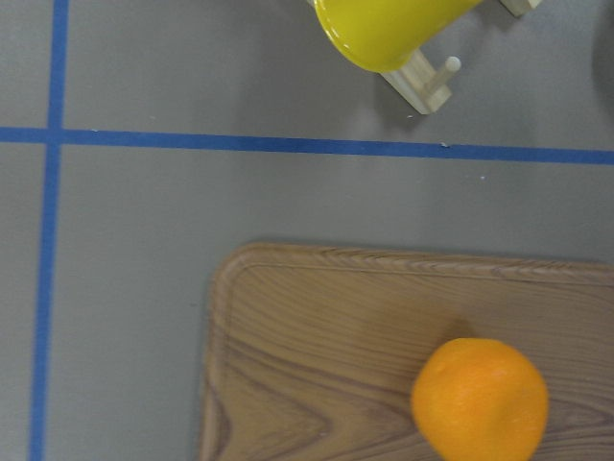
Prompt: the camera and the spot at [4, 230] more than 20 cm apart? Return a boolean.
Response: True

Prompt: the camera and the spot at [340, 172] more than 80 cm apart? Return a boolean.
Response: False

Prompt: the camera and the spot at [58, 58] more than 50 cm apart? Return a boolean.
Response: False

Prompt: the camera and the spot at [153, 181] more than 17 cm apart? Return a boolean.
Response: True

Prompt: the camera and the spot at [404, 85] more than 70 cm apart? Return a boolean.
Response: False

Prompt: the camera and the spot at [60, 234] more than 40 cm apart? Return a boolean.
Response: False

